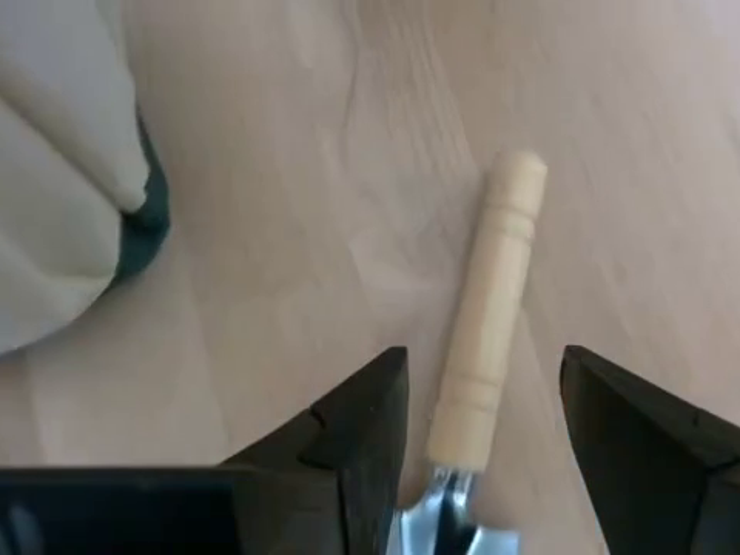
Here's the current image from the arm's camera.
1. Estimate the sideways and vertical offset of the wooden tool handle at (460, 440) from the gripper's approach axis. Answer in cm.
0.2 centimeters left; 3.9 centimeters down.
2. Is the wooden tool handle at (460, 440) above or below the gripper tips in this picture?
Below.
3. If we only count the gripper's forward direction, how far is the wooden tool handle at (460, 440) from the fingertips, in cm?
About 2.5 centimeters.
